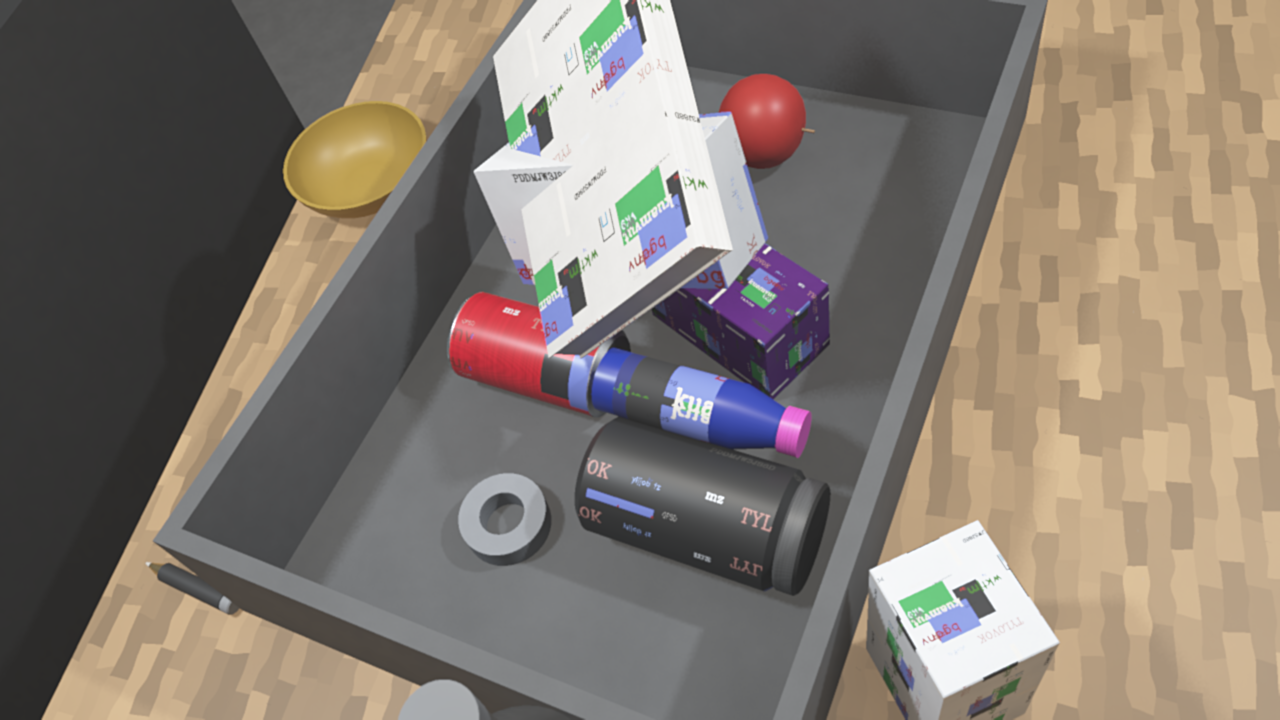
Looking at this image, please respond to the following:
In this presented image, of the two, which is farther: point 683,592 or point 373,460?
point 373,460

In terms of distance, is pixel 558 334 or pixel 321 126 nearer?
pixel 558 334

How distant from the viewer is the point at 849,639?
65.5 centimetres

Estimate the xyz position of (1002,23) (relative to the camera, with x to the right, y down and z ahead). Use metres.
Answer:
(0.274, -0.254, 0.812)

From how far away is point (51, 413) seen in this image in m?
1.007

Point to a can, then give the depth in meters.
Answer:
(519, 353), 0.760 meters

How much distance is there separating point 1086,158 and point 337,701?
0.691 m

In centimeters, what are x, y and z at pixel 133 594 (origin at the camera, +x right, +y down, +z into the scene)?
(-36.5, 16.9, 77.5)

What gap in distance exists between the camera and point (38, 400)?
99.0 cm

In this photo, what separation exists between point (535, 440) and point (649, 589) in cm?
14.7

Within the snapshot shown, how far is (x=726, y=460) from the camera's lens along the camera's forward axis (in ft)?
2.202

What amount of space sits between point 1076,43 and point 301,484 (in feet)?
2.404

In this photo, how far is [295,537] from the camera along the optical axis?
0.766m

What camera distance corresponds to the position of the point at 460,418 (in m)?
0.811

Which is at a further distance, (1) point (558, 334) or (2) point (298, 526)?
(2) point (298, 526)

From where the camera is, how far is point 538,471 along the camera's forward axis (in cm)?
77.5

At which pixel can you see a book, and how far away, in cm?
(622, 157), 65.1 cm

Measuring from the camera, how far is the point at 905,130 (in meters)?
0.899

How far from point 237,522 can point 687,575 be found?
29.7 cm
